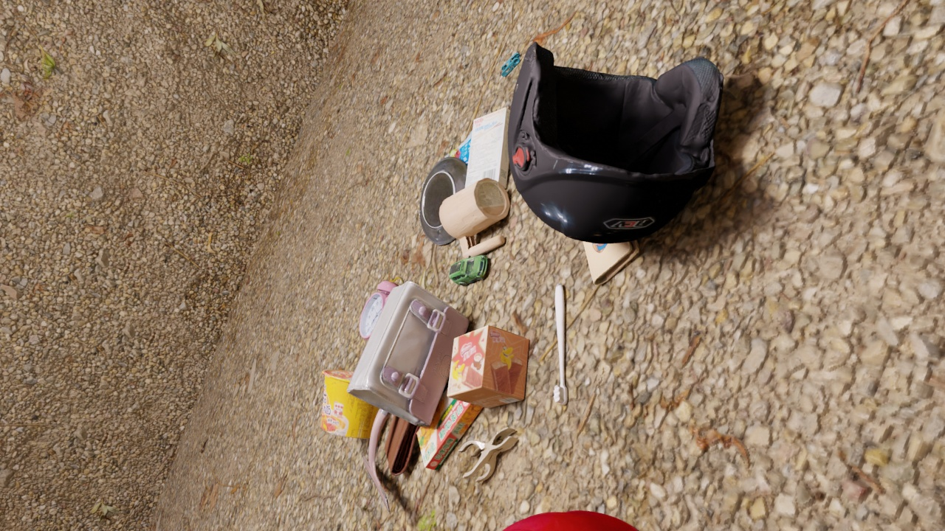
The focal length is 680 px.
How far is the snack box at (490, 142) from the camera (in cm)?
125.1
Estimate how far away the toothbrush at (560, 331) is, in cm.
92.8
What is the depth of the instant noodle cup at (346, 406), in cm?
131.9
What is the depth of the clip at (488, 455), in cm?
96.5
